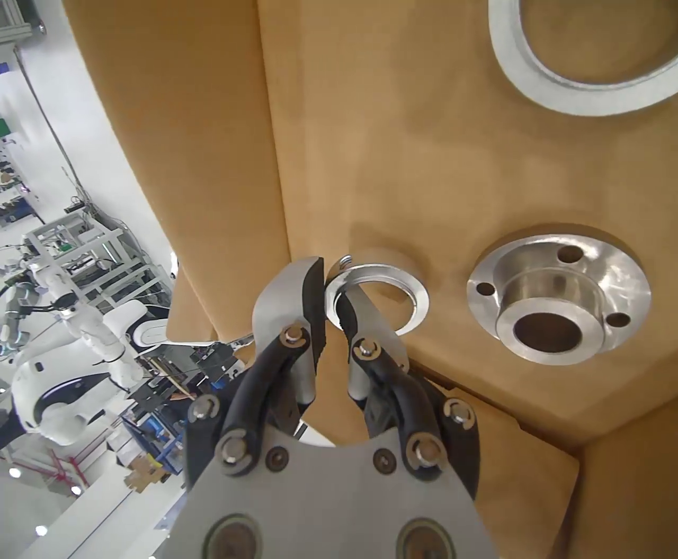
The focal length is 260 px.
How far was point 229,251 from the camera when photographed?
0.488 ft

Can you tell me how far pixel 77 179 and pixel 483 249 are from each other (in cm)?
431.8

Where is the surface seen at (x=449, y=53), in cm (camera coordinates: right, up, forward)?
(3.5, 6.7, 6.9)

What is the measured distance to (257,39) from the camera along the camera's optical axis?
9.9cm

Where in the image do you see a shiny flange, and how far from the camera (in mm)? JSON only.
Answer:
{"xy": [559, 288], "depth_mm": 78}

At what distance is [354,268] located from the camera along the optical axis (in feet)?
0.372

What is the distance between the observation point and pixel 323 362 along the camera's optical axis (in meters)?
0.177

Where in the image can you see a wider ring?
(577, 99)

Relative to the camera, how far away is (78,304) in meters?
0.799

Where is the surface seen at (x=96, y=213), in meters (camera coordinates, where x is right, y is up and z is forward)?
(-2.991, 0.891, 3.065)

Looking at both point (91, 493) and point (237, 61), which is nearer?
point (237, 61)

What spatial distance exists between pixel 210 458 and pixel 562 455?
172 millimetres

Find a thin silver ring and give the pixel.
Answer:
(418, 301)

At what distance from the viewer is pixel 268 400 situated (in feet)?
0.244

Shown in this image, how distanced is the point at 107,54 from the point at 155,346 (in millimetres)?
1508

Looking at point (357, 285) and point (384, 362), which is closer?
point (384, 362)

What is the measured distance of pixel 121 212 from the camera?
2613 millimetres

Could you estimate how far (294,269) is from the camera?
0.118m

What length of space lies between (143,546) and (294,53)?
5.828m

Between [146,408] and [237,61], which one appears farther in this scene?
[146,408]
